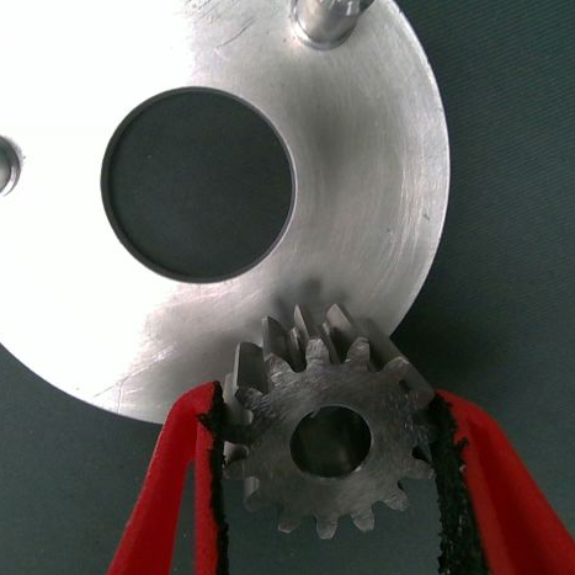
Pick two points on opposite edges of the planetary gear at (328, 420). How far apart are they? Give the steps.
Real size ~ 4.6 cm
Opposite edges: (327, 310), (331, 536)
Apparent size = sqrt((331 - 327)**2 + (536 - 310)**2) = 226 px
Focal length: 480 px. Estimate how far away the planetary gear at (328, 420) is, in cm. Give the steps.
Distance = focal length * real size / apparent size = 480 * 4.6 / 226 = 9.8 cm
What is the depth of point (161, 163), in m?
0.123
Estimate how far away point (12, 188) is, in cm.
11.5
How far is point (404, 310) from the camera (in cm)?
13.3
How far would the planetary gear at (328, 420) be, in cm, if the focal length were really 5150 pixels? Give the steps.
Distance = focal length * real size / apparent size = 5150 * 4.6 / 226 = 104.8 cm
